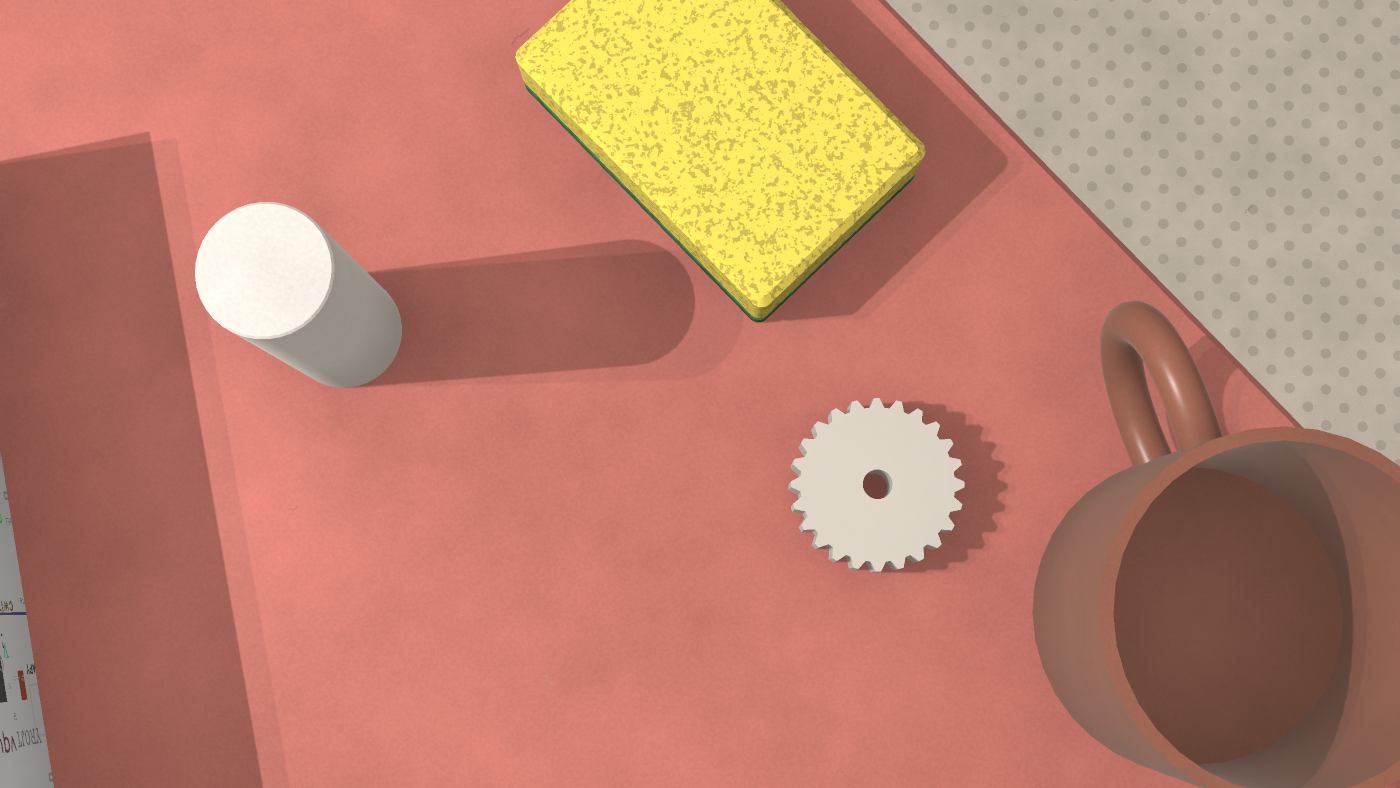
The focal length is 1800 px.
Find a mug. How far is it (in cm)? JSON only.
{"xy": [1226, 589], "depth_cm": 45.2}
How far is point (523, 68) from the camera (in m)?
0.447
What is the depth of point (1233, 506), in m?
0.455
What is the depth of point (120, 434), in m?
0.462
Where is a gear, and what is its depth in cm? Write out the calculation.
Pixel: (903, 471)
Endpoints: (797, 494), (953, 475)
Size in the image = √((953 - 797)² + (494 - 475)²) = 157 px
Physical size ≈ 3.9 cm
Depth = focal length · physical size / size in the image = 1800 · 3.9 / 157 = 44.7 cm
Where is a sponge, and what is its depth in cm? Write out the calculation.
Pixel: (725, 132)
Endpoints: (631, 196), (805, 26)
Size in the image = √((805 - 631)² + (196 - 26)²) = 243 px
Physical size ≈ 6.0 cm
Depth = focal length · physical size / size in the image = 1800 · 6.0 / 243 = 44.4 cm
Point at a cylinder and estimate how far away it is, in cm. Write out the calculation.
Pixel: (297, 295)
Endpoints: (267, 351), (333, 240)
Size in the image = √((333 - 267)² + (351 - 240)²) = 129 px
Physical size ≈ 2.8 cm
Depth = focal length · physical size / size in the image = 1800 · 2.8 / 129 = 39.1 cm
